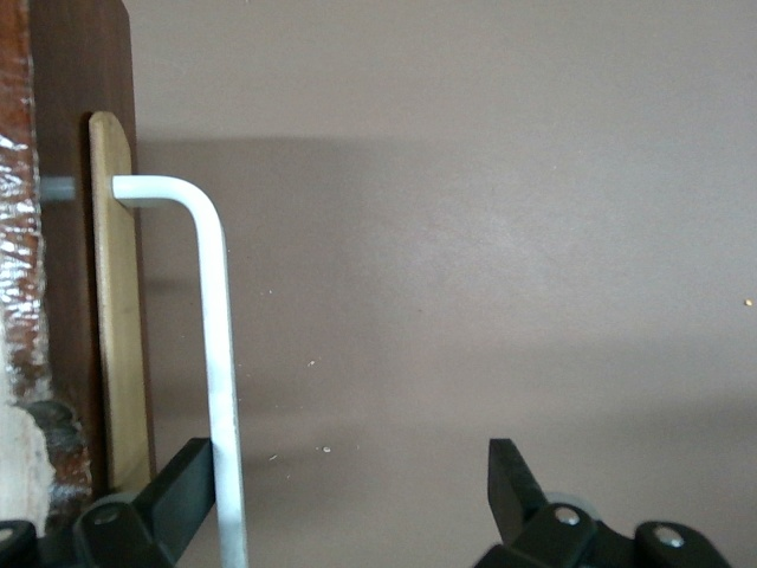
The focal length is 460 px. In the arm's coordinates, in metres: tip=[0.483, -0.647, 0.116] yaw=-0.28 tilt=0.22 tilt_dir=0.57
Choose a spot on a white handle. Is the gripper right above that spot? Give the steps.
White handle: at (133, 189)
Going straight down, the gripper lands at: (338, 404)
Error right in the image ≈ -0.068 m
Error up in the image ≈ 0.092 m
Image right, in the arm's axes = (cos(yaw), sin(yaw)) = (cos(-0.28), sin(-0.28)) = (0.961, -0.276)
Image up, in the arm's axes = (-sin(yaw), cos(yaw)) = (0.276, 0.961)
Move = error right × image right + error up × image up = -0.068 × (0.961, -0.276) + 0.092 × (0.276, 0.961) = (-0.040, 0.107) m
Goal = tip + move = (0.483, -0.647) + (-0.040, 0.107) = (0.443, -0.540) m
Length of the move = √((-0.040)² + 0.107²) = 0.114 m
Lined up (within 0.02 m)? 0.114 ≥ 0.02, so no
